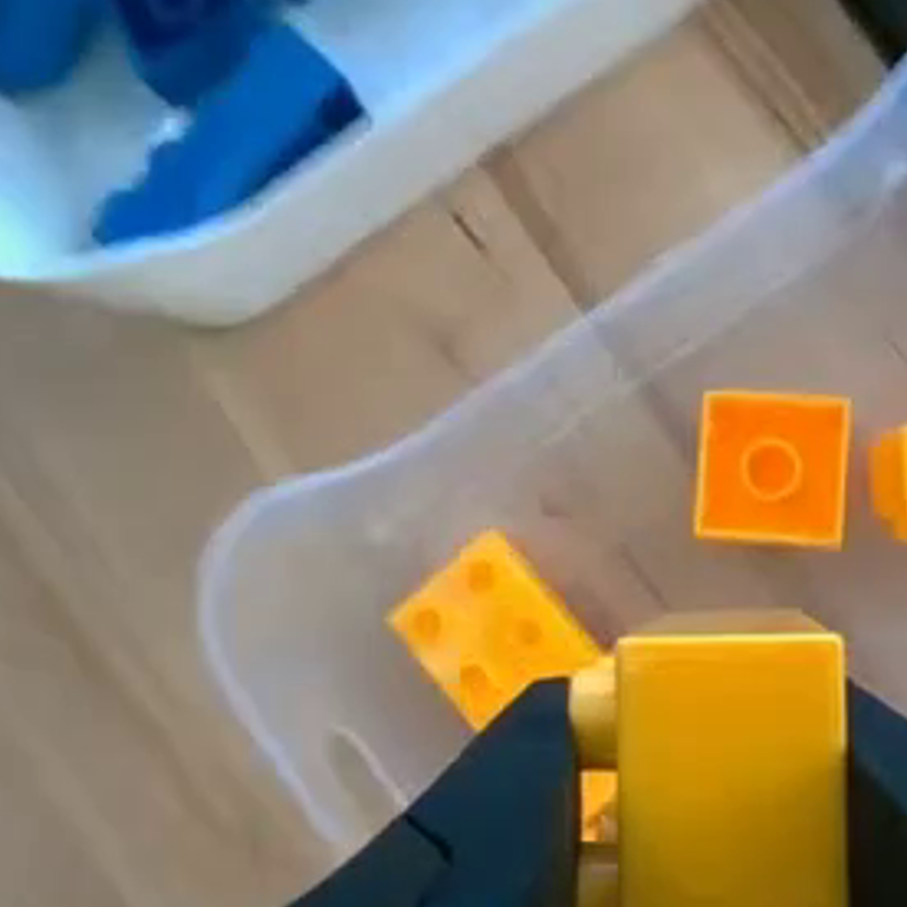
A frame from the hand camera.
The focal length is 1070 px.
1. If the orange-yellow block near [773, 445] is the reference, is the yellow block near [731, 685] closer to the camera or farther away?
closer
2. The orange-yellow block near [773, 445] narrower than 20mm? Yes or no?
No.
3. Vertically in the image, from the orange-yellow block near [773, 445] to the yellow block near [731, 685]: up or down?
down
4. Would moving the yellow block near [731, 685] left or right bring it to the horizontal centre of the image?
left
